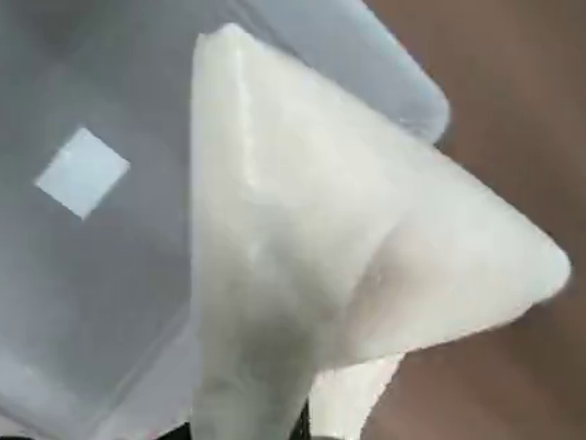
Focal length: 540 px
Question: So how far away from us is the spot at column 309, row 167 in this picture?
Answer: About 15.2cm

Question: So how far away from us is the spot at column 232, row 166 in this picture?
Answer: About 13.9cm

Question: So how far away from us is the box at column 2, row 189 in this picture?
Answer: About 31.8cm

